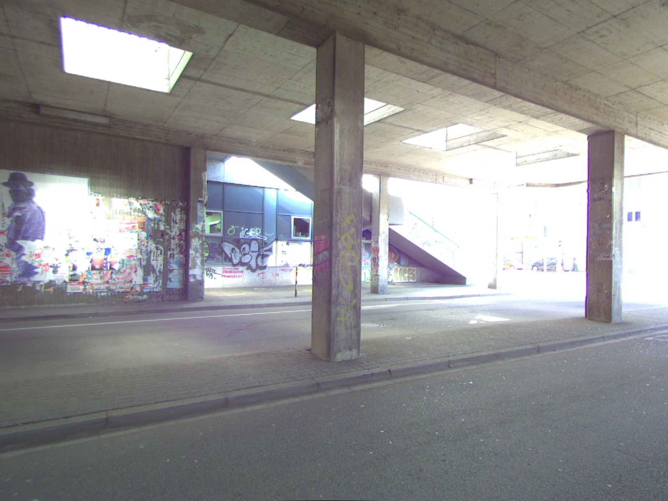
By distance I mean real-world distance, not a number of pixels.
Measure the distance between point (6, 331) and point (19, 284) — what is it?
11.1 ft

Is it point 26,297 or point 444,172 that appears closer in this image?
point 26,297

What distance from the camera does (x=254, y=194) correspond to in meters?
17.2

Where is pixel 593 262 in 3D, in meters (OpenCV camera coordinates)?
(5.78, 0.26, 9.21)

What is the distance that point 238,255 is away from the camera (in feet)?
55.1

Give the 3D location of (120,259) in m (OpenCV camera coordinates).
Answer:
(-5.94, 0.25, 11.39)

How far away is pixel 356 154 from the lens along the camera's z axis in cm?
541

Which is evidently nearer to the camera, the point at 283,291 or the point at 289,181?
the point at 283,291

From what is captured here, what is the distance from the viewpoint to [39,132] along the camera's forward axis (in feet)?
34.1

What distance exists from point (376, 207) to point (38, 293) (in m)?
11.1

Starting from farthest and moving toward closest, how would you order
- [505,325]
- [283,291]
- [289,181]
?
[289,181]
[283,291]
[505,325]

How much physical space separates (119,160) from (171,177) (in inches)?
55.1

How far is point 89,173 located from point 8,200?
6.25 ft

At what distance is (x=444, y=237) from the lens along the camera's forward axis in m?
20.4

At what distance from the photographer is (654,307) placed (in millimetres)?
11346

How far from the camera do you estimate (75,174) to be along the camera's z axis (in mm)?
10827

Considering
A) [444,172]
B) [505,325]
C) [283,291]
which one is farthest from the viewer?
[444,172]

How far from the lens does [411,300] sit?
1353 centimetres

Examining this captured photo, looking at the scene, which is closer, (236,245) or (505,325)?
(505,325)

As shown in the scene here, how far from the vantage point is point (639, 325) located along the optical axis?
8448mm

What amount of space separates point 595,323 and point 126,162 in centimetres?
1216

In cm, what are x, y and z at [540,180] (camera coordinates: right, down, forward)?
(972, -316, 1944)

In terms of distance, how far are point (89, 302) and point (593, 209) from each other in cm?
1269
